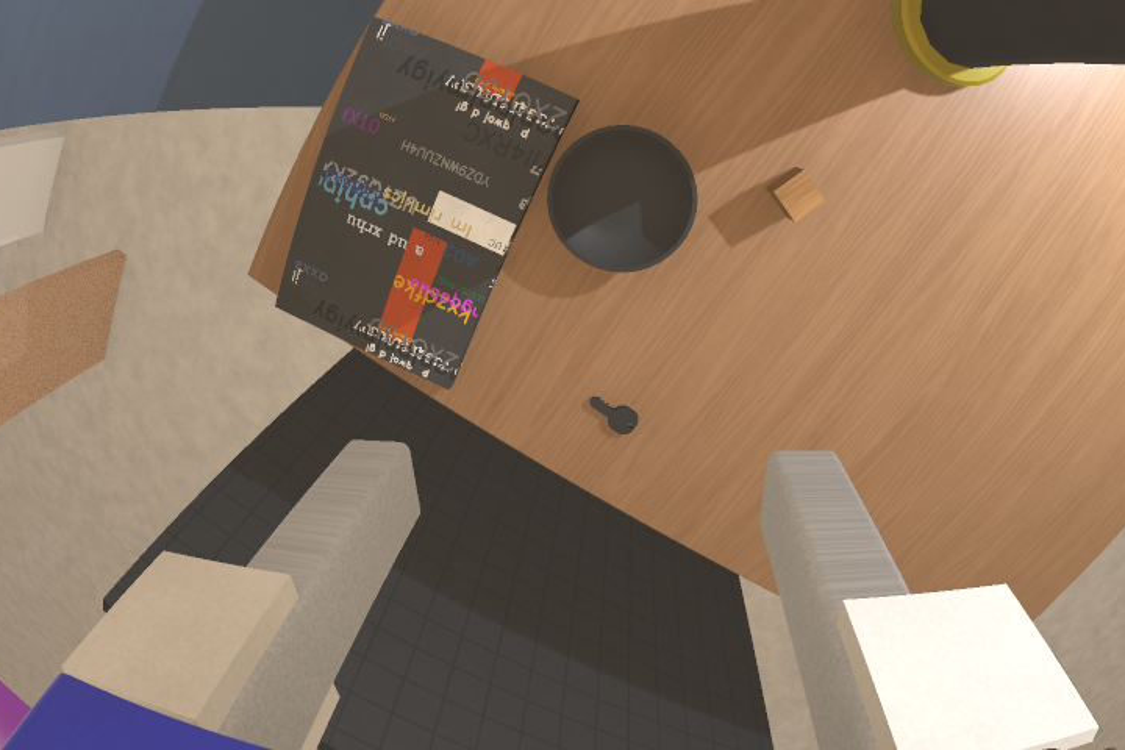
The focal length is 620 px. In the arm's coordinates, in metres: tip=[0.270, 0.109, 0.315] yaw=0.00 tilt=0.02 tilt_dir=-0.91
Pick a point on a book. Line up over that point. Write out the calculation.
Book: at (417, 197)
Where the gripper would land: (620, 230)
Gap right in the picture ≈ -0.130 m
Gap up in the picture ≈ 0.026 m
Picture right, in the arm's axes = (cos(yaw), sin(yaw)) = (cos(0.00), sin(0.00)) = (1.000, 0.000)
Picture up, in the arm's axes = (-sin(yaw), cos(yaw)) = (0.000, 1.000)
Move = gap right × picture right + gap up × picture up = -0.130 × (1.000, 0.000) + 0.026 × (0.000, 1.000) = (-0.130, 0.026) m
New position = tip + move = (0.270, 0.109) + (-0.130, 0.026) = (0.140, 0.135) m
Length of the move = √((-0.130)² + 0.026²) = 0.133 m
Already lined up (within 0.02 m)? 0.133 ≥ 0.02, so no
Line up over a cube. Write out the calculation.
Cube: at (796, 194)
Where the gripper would land: (620, 230)
Gap right in the picture ≈ 0.107 m
Gap up in the picture ≈ 0.029 m
Picture right, in the arm's axes = (cos(yaw), sin(yaw)) = (cos(0.00), sin(0.00)) = (1.000, 0.000)
Picture up, in the arm's axes = (-sin(yaw), cos(yaw)) = (0.000, 1.000)
Move = gap right × picture right + gap up × picture up = 0.107 × (1.000, 0.000) + 0.029 × (0.000, 1.000) = (0.107, 0.029) m
New position = tip + move = (0.270, 0.109) + (0.107, 0.029) = (0.377, 0.138) m
Length of the move = √(0.107² + 0.029²) = 0.111 m
Already lined up (within 0.02 m)? 0.111 ≥ 0.02, so no
